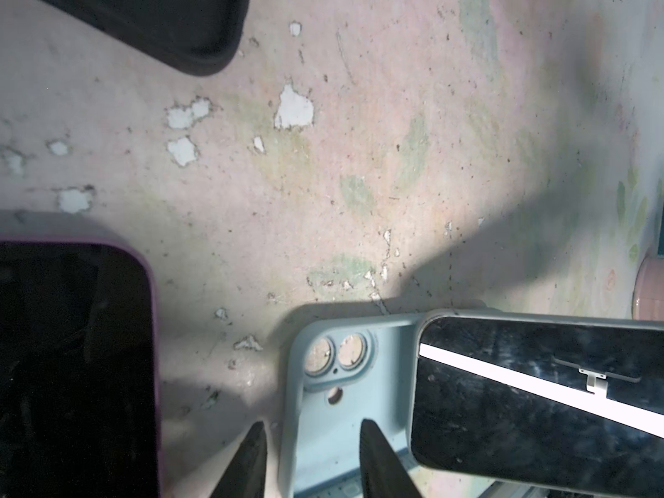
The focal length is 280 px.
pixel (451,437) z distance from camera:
4.7 in
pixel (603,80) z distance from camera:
10.5 in
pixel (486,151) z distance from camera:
6.8 in
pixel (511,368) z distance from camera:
4.6 in
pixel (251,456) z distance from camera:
2.8 in
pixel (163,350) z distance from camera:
3.1 in
